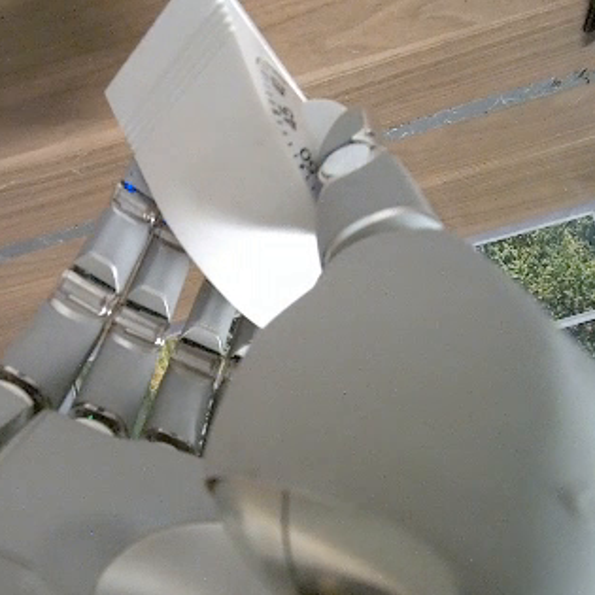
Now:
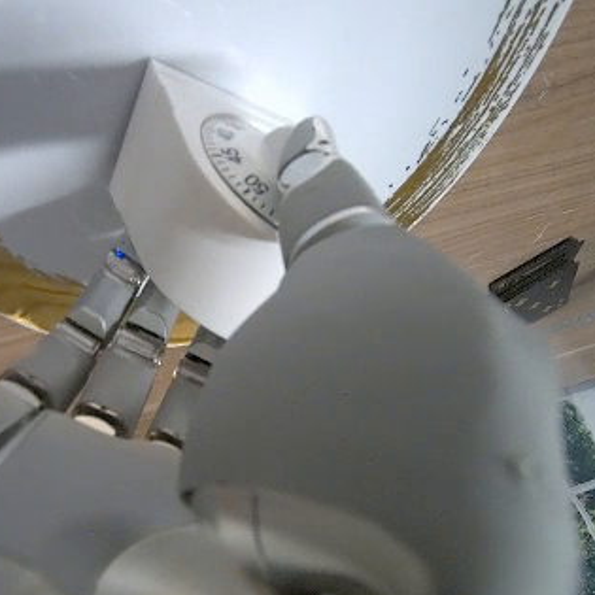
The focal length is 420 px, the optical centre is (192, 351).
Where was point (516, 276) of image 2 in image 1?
out of view
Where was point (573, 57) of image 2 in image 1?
out of view
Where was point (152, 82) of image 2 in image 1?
out of view
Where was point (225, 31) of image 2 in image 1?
out of view
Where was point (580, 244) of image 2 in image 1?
out of view
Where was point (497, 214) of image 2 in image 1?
out of view
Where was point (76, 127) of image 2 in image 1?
out of view
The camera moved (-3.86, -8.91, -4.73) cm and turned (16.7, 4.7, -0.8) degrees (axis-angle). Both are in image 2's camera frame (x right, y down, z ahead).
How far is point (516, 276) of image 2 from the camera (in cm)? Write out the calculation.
In image 1: out of view, so can't triangulate
Depth by eye ≈ 34.6 cm
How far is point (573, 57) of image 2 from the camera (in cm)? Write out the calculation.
In image 1: out of view, so can't triangulate
Depth by eye ≈ 19.8 cm
